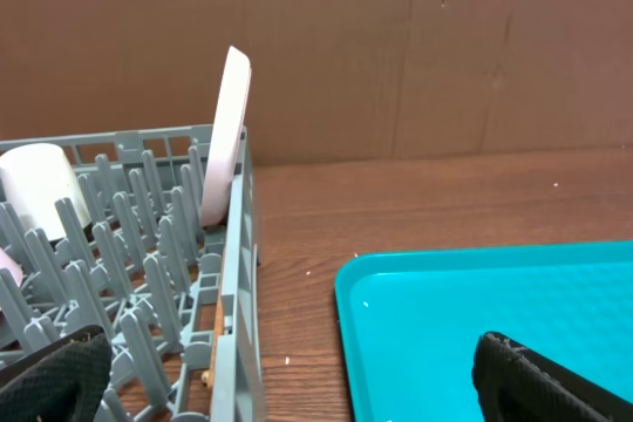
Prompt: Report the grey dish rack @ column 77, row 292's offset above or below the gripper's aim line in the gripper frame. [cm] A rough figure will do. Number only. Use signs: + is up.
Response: -9

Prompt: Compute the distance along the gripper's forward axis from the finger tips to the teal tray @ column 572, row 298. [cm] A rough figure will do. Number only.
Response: 19

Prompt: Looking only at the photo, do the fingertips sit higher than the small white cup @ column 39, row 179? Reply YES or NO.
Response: NO

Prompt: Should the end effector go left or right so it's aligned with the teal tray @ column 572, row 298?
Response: right

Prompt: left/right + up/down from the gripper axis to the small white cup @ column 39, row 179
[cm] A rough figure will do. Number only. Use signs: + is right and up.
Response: (-25, -6)

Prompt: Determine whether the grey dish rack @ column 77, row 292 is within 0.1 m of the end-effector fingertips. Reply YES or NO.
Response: NO

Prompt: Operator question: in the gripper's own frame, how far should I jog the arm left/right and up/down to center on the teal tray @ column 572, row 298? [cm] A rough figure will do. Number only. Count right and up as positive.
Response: (24, -14)

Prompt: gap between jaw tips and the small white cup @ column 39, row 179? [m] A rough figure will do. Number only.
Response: 0.37

